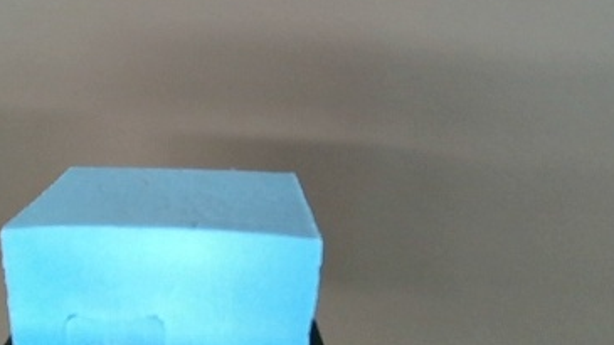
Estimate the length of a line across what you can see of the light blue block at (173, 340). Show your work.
Real size ≈ 5.7 cm
Endpoints: (14, 340), (307, 340)
Apparent size = 307 - 14 = 293 px
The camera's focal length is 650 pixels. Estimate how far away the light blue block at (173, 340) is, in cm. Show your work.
Depth = focal length × real size / apparent size = 650 × 5.7 / 293 = 12.6 cm
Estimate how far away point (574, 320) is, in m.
0.34
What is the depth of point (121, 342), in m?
0.13
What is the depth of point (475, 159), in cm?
31.1
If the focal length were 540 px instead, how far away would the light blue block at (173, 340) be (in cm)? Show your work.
Depth = focal length × real size / apparent size = 540 × 5.7 / 293 = 10.5 cm
